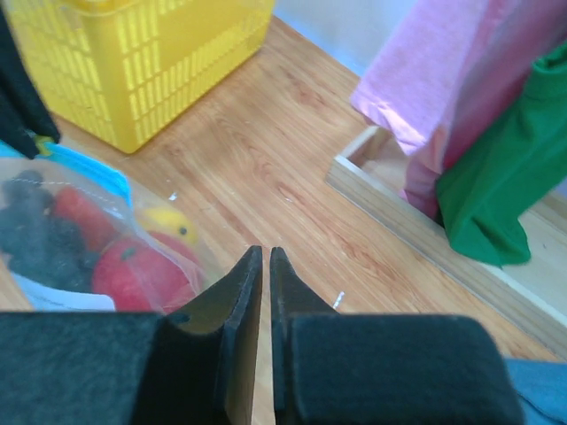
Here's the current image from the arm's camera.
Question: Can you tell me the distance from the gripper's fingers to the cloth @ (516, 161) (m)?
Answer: 0.271m

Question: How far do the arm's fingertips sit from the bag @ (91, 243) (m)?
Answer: 0.167m

